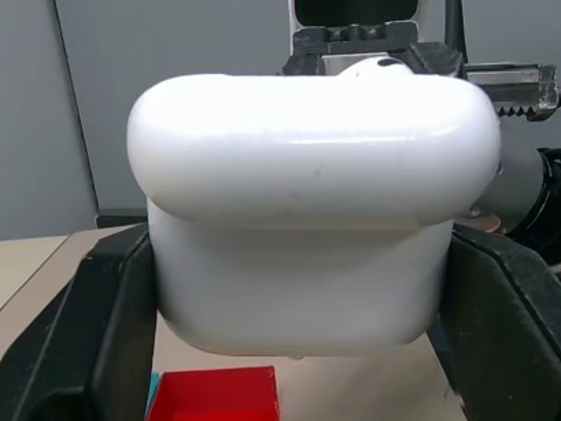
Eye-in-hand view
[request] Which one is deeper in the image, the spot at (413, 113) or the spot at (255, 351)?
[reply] the spot at (255, 351)
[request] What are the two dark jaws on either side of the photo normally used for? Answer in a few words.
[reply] Gripping and holding objects
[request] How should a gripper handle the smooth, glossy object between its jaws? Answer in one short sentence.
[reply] Hold it firmly but gently by its sides so it doesn't slip or get scratched.
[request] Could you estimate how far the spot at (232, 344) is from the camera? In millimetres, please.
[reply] approximately 91 millimetres
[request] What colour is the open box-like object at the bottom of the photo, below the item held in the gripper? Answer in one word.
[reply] Red
